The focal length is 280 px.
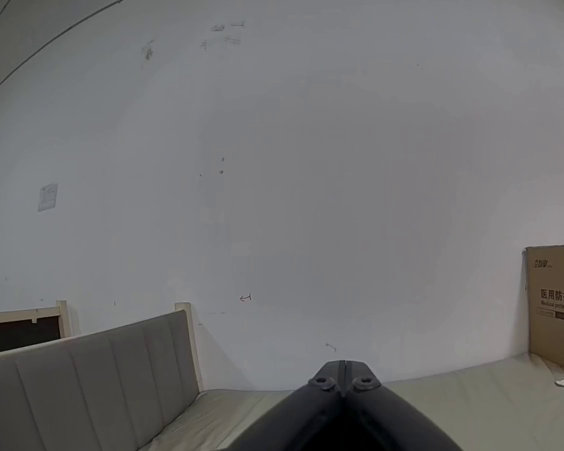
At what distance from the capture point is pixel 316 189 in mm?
1153

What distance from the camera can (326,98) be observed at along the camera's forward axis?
1.206 meters

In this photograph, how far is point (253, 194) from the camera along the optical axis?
1.203 m

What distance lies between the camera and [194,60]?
54.75 inches

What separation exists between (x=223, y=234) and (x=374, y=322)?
28.36 inches

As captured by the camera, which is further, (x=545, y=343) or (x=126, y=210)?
(x=126, y=210)

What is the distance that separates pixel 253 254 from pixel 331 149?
21.44 inches

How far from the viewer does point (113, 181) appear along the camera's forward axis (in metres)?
1.373

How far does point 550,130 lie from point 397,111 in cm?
87.4

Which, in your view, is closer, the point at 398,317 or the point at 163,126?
the point at 398,317

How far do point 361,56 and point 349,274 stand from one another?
1041 mm

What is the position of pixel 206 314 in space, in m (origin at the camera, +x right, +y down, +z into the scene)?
(-0.334, 0.374, 1.175)

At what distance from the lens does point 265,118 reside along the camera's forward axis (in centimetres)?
124.6

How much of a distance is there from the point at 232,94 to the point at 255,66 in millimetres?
191

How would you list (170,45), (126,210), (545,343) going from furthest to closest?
(170,45) > (126,210) > (545,343)

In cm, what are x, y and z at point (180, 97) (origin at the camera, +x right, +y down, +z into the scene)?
(-55.6, -66.1, 136.4)

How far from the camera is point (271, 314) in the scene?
1122 millimetres

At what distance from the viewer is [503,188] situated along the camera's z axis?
0.992m

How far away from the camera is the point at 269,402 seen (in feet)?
3.064

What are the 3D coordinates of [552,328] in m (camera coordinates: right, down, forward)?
(1.052, 0.415, 0.718)

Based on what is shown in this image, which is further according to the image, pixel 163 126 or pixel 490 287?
pixel 163 126

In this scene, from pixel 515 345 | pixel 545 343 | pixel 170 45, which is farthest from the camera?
pixel 170 45

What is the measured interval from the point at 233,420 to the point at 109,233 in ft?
3.530
